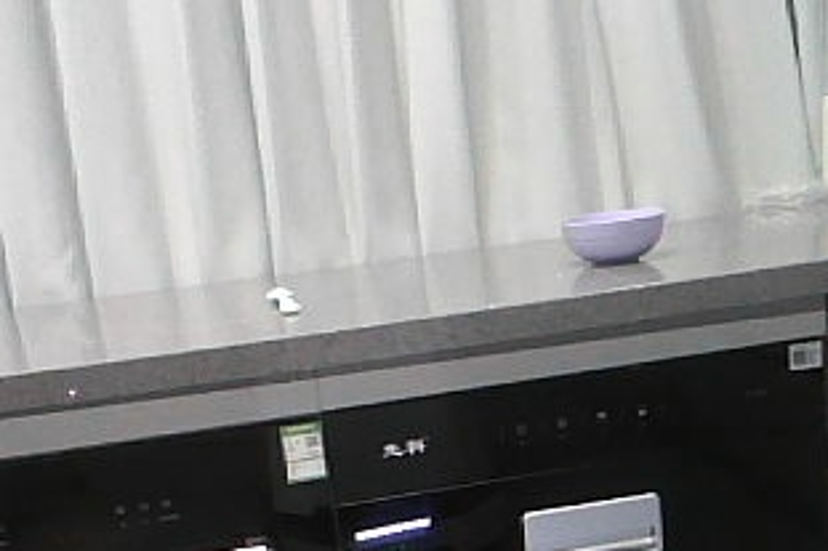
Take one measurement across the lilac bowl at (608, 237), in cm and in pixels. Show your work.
Physical span ≈ 11.4 cm
Edges: (569, 242), (662, 232)
Span in pixels = √((662 − 569)² + (242 − 232)²) = 94 px
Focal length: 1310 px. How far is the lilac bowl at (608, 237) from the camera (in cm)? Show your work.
Distance from the camera = focal length × physical span ÷ span in pixels = 1310 × 11.4 ÷ 94 = 158.9 cm
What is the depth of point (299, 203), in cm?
200.3
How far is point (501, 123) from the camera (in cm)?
205.0
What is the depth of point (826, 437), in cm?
154.4
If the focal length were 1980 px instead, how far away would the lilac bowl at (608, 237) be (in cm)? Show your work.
Distance from the camera = focal length × physical span ÷ span in pixels = 1980 × 11.4 ÷ 94 = 240.1 cm
